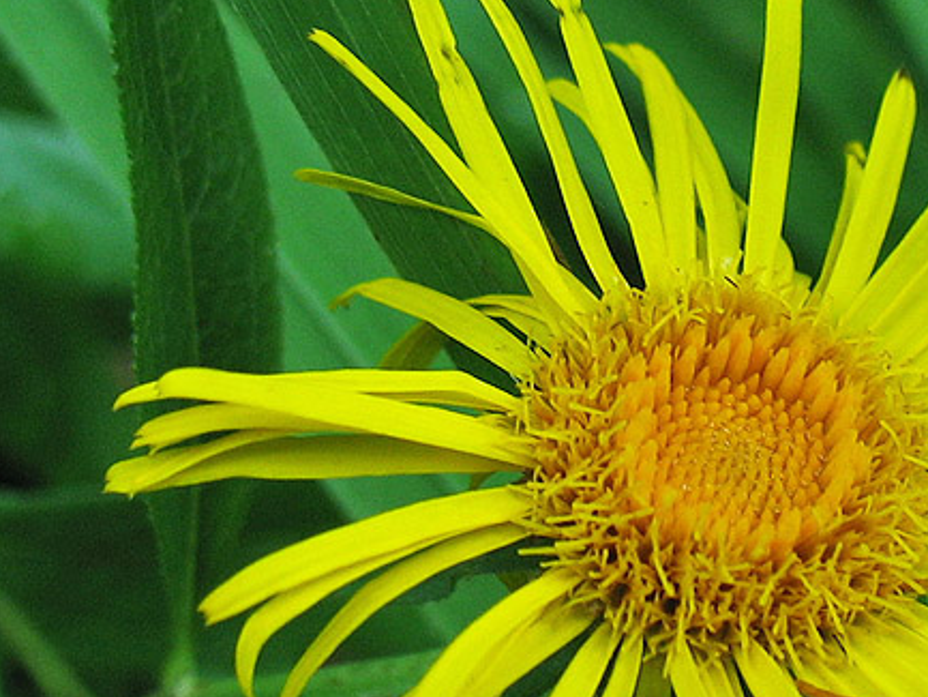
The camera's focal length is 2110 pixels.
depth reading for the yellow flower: 75 millimetres
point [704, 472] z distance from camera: 75 millimetres
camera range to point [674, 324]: 77 millimetres
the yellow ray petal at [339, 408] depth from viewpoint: 65 millimetres
